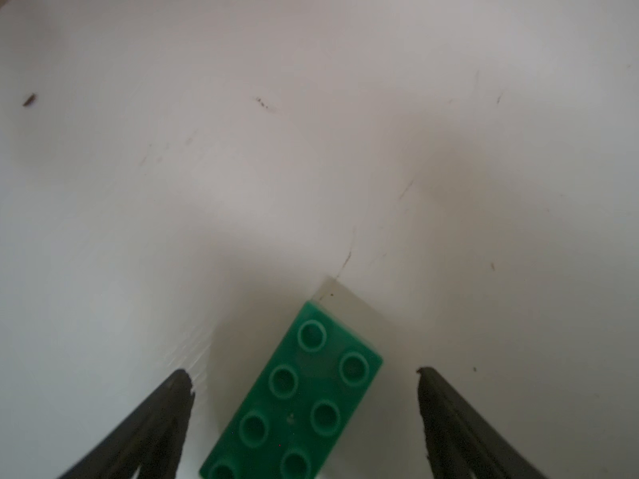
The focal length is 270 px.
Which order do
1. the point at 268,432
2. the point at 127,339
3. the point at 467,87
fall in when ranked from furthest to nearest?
the point at 467,87 > the point at 127,339 > the point at 268,432

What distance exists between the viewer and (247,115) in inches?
4.94

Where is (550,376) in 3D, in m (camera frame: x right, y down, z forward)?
(0.086, 0.048, 0.110)

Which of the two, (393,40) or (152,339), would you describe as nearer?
(152,339)

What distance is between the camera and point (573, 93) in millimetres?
131

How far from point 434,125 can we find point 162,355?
0.498 feet

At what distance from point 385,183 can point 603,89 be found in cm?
10.6

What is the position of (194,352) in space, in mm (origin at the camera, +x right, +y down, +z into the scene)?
(-53, 44, 109)

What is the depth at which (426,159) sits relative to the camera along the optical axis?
0.12m

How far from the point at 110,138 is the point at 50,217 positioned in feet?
0.14

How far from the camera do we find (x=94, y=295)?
0.11 m

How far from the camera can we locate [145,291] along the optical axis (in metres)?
0.11

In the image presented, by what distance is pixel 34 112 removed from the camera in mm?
125

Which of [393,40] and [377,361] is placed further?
[393,40]

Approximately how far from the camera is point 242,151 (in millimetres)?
122

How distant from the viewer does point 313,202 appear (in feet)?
0.39

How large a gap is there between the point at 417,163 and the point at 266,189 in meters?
0.07

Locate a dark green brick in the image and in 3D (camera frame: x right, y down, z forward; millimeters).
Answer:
(300, 415), at (-6, 53, 88)
